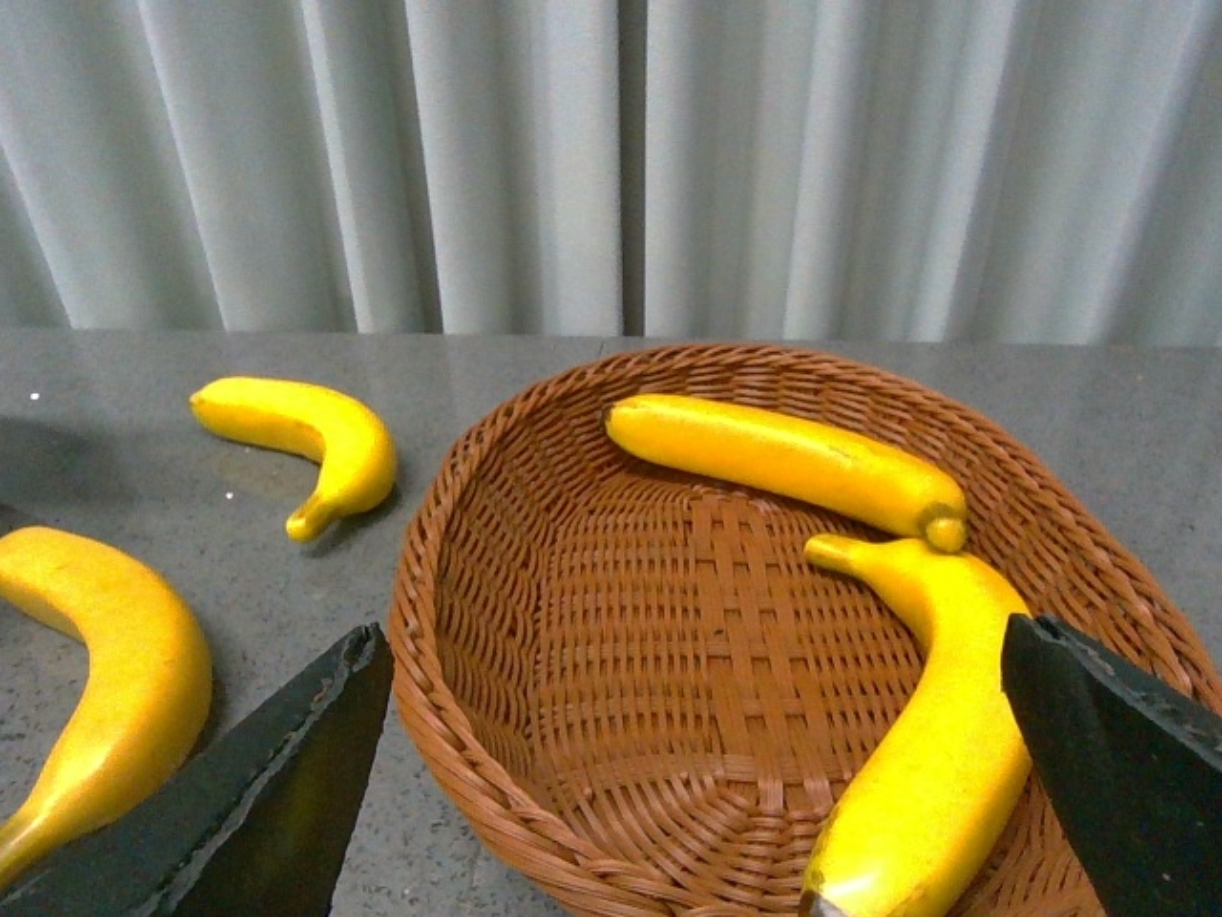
### Please tell me how long the smooth bright-yellow banana @ (846, 472) is. Use cm. Just the number.
18.0

### the smooth bright-yellow banana @ (846, 472) how wide
Use cm. Just the number.
3.9

### Estimate the distance between the camera and the brown woven wicker basket. Use cm. Just the number.
28.5

### Compute the depth of the smooth bright-yellow banana @ (846, 472) in camera coordinates. Use cm. Just the number.
35.8

